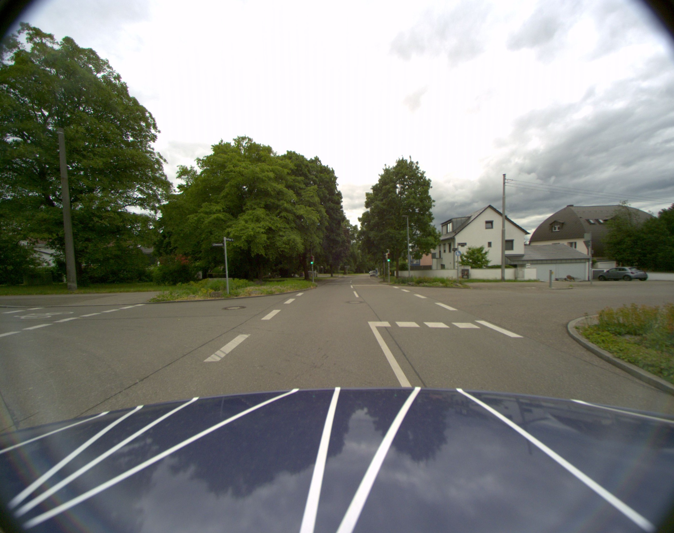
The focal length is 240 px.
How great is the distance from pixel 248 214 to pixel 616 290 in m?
27.3

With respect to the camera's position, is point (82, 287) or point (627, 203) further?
point (627, 203)

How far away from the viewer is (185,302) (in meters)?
10.8

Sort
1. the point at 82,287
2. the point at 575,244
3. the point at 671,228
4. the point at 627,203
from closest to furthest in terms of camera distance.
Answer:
the point at 82,287
the point at 671,228
the point at 627,203
the point at 575,244

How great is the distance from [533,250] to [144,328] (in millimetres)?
38009

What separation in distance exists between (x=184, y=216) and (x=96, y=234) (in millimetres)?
7096

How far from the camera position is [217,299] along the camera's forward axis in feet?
37.6

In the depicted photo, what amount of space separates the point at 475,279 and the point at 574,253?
16550 millimetres

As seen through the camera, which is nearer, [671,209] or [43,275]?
[43,275]

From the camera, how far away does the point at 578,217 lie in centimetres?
3521

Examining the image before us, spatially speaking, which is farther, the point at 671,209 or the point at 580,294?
the point at 671,209

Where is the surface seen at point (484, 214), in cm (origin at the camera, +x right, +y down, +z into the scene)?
(1792, -674, 2897)

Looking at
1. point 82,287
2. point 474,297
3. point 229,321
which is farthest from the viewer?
point 82,287

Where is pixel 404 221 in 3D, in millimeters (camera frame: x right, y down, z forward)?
(6969, -4934, 24778)

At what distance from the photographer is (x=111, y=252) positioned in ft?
52.0

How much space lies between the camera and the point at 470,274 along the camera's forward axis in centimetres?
2226

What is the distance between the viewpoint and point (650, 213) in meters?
28.5

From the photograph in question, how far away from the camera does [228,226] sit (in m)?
19.5

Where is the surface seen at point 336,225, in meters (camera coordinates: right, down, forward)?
(-0.19, -6.06, 32.70)

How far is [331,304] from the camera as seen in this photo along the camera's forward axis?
10.1 meters

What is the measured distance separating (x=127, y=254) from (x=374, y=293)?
20481 millimetres

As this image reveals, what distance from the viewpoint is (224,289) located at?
13.3 metres

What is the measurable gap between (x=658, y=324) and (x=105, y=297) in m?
20.5
